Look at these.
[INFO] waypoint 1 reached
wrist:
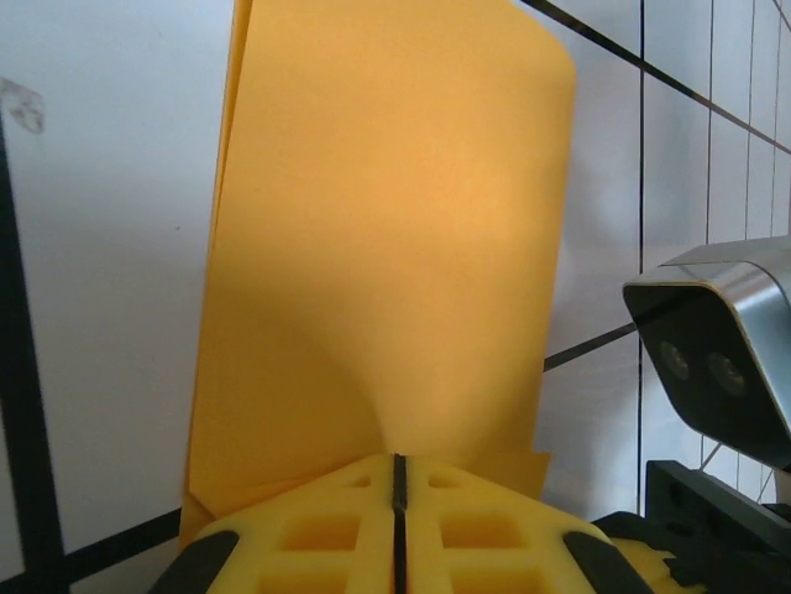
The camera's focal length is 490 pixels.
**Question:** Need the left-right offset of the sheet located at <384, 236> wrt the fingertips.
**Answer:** 0.003 m to the left

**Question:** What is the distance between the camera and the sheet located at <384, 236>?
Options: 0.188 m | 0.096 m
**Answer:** 0.096 m

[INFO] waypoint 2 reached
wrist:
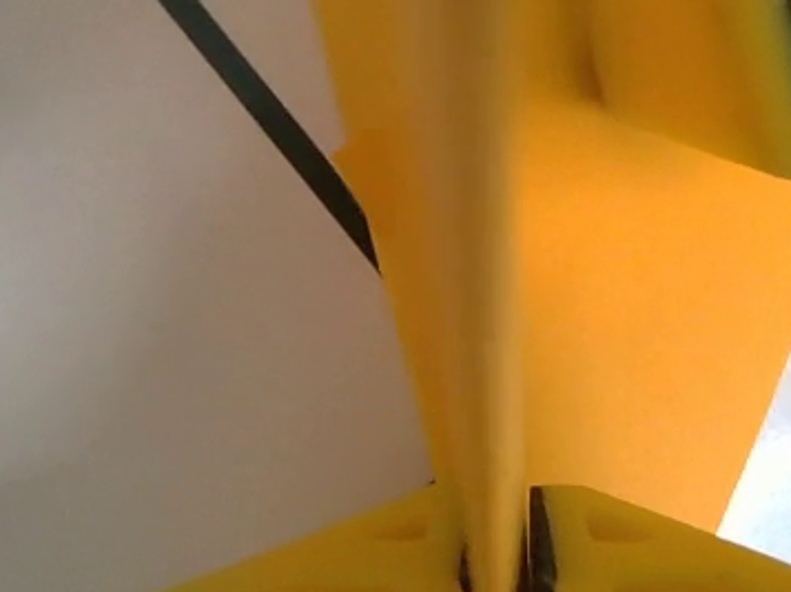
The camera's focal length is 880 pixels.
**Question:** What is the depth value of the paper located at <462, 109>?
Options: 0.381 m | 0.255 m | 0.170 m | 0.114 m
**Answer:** 0.114 m

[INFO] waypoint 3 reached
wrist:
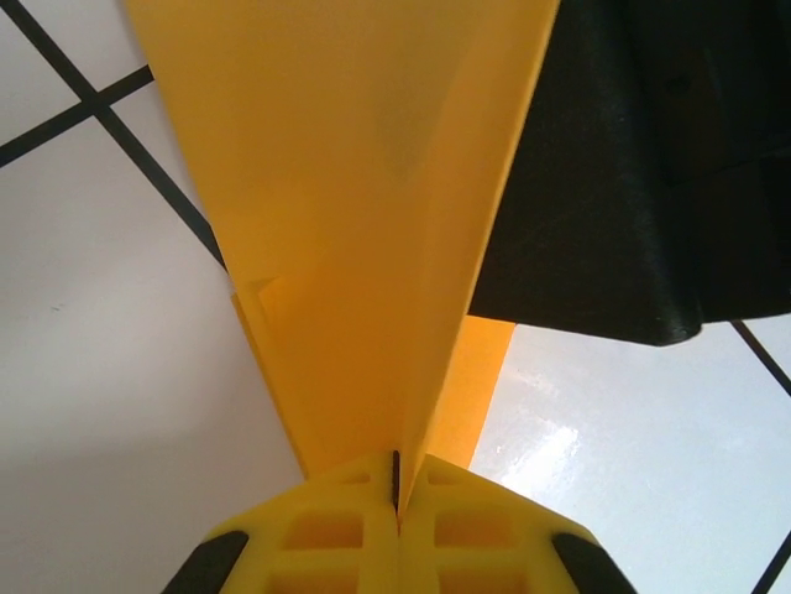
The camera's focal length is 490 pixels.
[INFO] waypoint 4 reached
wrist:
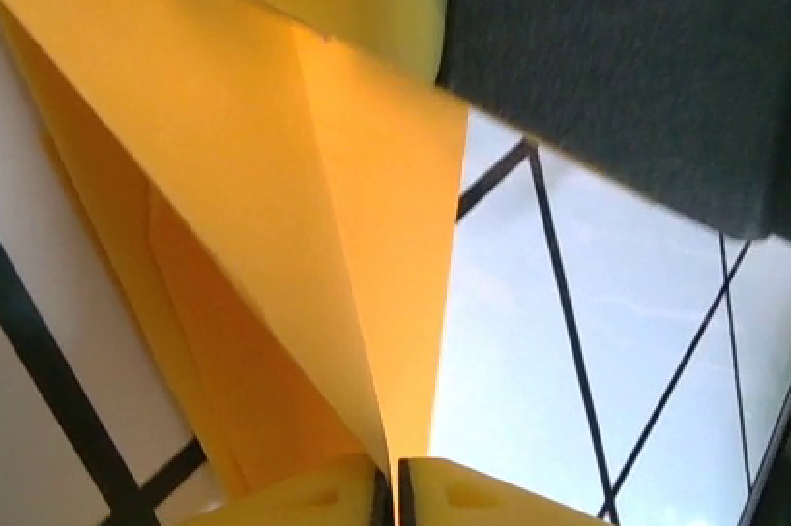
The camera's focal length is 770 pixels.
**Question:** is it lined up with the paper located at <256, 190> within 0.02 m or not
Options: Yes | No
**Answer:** No

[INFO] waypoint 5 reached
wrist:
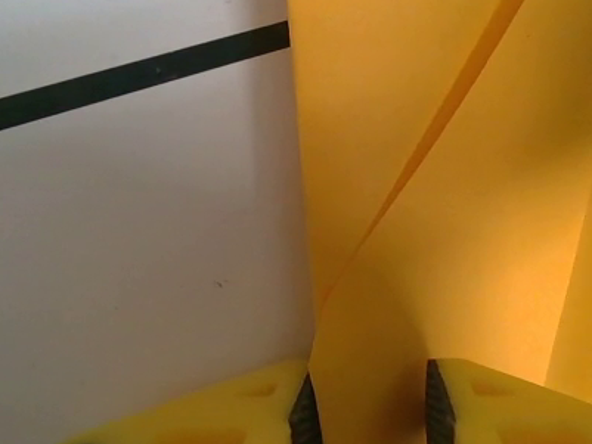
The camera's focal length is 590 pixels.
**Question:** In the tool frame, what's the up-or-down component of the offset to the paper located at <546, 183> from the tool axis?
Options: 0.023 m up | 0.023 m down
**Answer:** 0.023 m up

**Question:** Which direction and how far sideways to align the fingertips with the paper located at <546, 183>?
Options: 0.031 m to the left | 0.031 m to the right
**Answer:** 0.031 m to the right

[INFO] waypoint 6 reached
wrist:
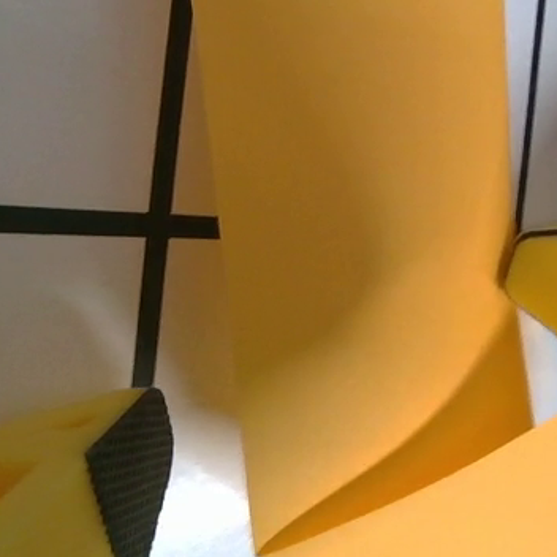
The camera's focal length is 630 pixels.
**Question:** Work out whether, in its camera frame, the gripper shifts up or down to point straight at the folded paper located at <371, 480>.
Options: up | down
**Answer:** down

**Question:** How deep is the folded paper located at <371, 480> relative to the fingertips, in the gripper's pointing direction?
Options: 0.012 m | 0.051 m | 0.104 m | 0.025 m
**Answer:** 0.025 m

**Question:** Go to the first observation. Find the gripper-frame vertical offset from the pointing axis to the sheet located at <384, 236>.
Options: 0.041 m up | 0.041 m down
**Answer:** 0.041 m up

